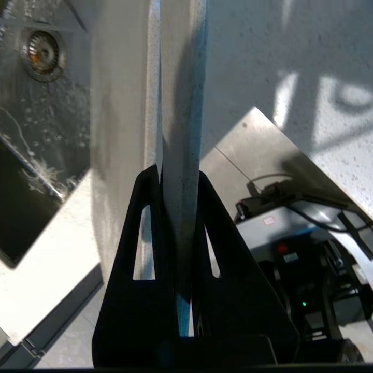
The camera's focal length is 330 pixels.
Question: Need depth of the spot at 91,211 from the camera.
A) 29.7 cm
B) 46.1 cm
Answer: B

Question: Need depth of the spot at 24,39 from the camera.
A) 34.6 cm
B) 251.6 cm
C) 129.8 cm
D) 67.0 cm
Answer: D

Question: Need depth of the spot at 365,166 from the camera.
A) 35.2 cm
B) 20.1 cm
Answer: A

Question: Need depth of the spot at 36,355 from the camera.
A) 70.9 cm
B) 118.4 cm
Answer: A

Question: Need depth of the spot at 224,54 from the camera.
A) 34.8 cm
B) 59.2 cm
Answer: A

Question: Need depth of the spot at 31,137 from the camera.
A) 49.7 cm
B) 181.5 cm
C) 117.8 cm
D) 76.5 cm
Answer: D

